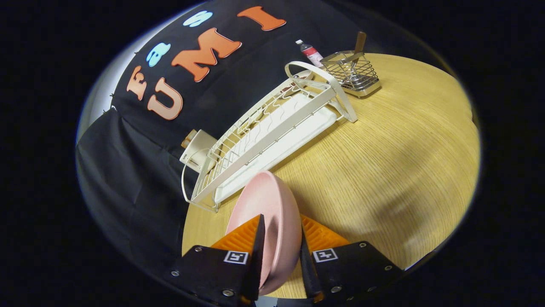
How far is the point at [176, 136] from me, looking through this camera? [centimetres] Roughly is fine. -> 77
Depth to the point at [382, 147], please. [centimetres] Roughly is fine. -> 15
Give the depth of the point at [355, 232] relative to the camera. [centimetres] Roughly is fine. -> 11
